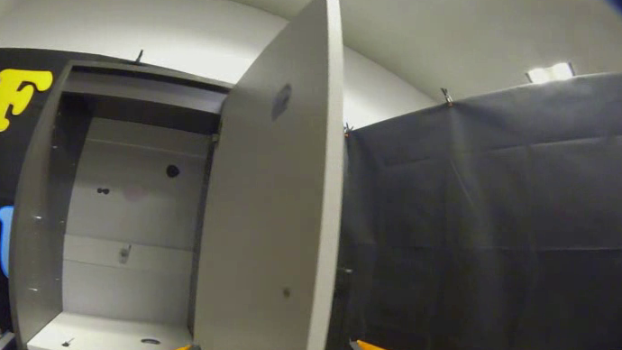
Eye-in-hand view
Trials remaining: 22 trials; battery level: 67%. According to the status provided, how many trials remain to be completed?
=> There are 22 trials remaining.
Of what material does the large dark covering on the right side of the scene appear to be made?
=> Fabric
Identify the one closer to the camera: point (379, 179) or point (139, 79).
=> The closer one is point (139, 79).
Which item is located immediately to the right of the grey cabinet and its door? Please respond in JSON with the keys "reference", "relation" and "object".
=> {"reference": "grey cabinet and its door", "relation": "right of", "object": "dark curtain-like sheet"}
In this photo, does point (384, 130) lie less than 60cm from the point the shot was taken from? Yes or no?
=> No.
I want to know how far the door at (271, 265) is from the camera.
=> That's 23cm.
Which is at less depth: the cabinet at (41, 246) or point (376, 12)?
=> Going with the cabinet at (41, 246).
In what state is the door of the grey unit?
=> Open
